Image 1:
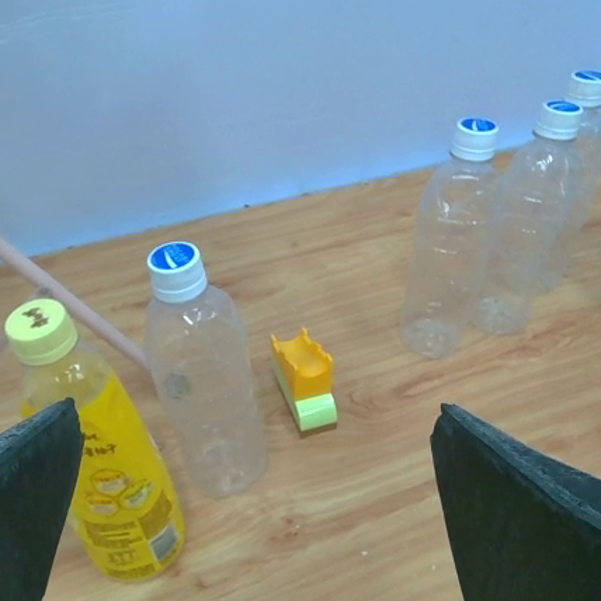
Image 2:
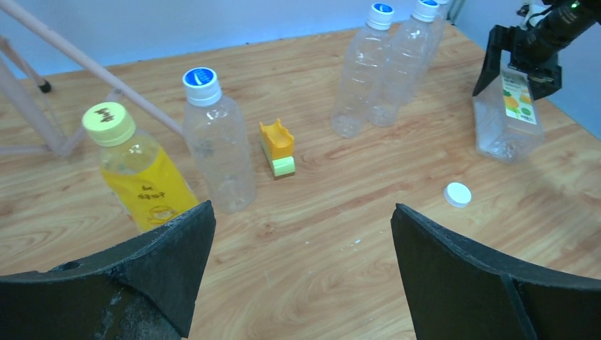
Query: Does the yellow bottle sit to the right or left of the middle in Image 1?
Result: Left
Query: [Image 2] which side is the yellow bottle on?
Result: Left
